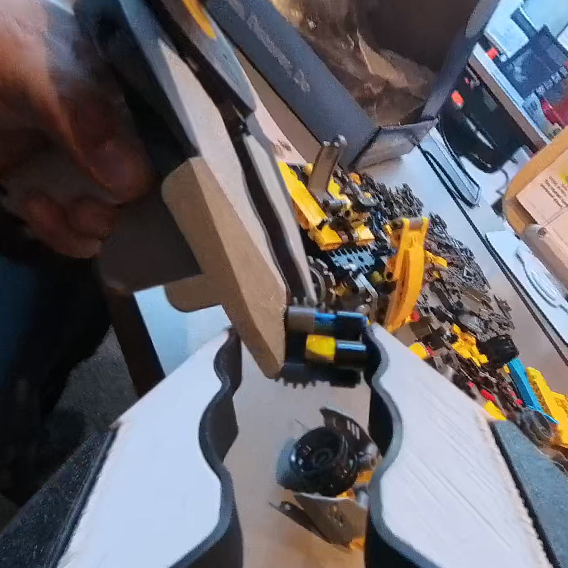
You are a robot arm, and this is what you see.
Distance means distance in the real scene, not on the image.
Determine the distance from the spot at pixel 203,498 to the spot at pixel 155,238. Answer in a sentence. The spot at pixel 155,238 lies at a distance from the spot at pixel 203,498 of about 99 mm.
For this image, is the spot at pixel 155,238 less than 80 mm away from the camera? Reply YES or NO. NO
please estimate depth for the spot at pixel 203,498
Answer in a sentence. The range from the camera to the spot at pixel 203,498 is 71 mm.
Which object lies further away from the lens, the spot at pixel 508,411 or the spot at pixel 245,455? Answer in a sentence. Ranking the spot at pixel 508,411 and the spot at pixel 245,455 by depth, the farther comes out as the spot at pixel 508,411.
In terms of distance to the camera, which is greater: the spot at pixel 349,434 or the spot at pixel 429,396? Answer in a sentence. Out of the spot at pixel 349,434 and the spot at pixel 429,396, the one further from the camera is the spot at pixel 349,434.
